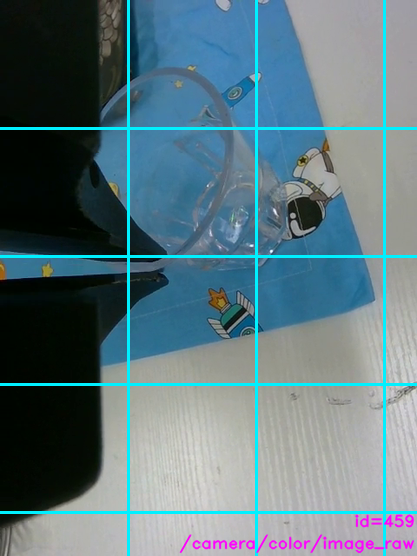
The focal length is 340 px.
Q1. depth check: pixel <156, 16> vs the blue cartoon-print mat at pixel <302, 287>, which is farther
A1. My answer is pixel <156, 16>.

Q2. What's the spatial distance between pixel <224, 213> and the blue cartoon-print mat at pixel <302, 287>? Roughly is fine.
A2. About 0.06 m, straight-line.

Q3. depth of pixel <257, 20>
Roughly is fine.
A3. It's 0.25 m away.

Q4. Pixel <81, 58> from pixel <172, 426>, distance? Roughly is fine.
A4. Approximately 0.21 m.

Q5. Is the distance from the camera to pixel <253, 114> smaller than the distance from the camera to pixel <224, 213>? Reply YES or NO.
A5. NO

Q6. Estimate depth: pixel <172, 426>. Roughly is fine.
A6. Somewhere near 0.21 m.

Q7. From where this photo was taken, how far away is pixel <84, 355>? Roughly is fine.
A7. Somewhere near 0.03 m.

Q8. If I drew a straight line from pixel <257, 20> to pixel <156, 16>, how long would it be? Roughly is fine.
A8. I'd say 0.10 m.

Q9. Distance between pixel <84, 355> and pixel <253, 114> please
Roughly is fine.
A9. ~0.24 m

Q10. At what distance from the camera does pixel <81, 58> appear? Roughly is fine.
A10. Pixel <81, 58> sits about 0.03 m away.

